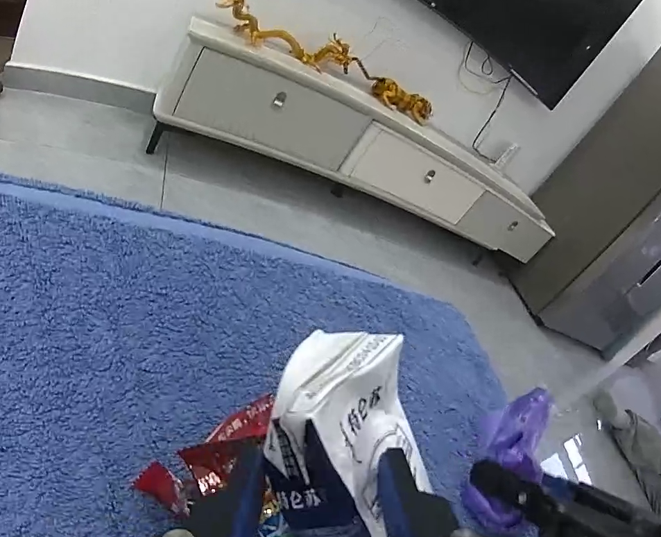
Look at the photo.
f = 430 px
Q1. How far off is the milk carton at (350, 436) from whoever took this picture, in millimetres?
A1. 104 mm or so.

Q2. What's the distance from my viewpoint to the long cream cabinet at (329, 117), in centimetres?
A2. The depth is 132.2 cm.

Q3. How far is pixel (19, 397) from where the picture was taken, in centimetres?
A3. Estimated at 13.5 cm.

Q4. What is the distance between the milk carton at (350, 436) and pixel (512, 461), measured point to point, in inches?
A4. Approximately 6.7 in.

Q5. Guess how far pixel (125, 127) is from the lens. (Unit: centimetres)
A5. I'd estimate 127.2 cm.

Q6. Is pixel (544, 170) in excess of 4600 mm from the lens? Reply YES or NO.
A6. NO

